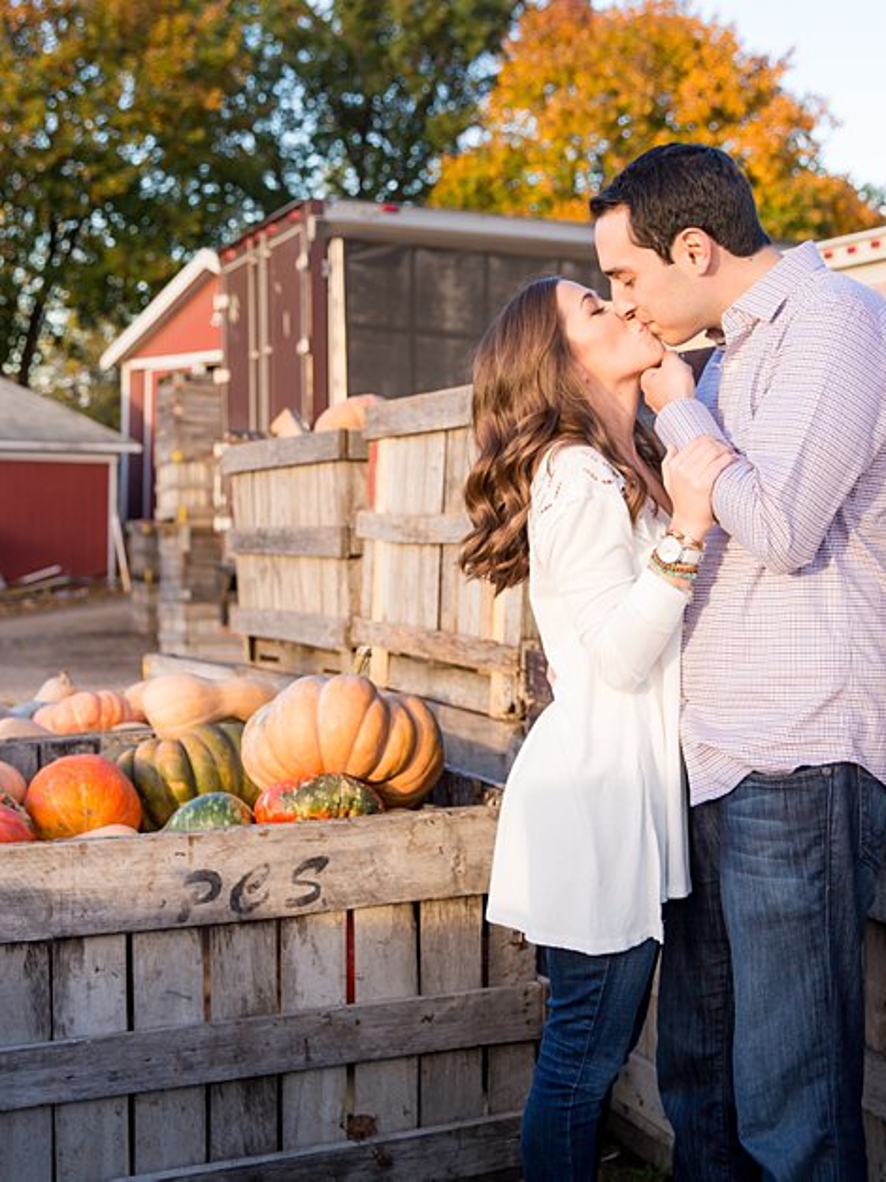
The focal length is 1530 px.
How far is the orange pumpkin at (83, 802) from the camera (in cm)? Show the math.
Edge pixels: (24, 800), (140, 800)
True size: about 33.0 cm
Apparent size = 140 - 24 = 116 px
Depth = focal length * true size / apparent size = 1530 * 33.0 / 116 = 435.3 cm
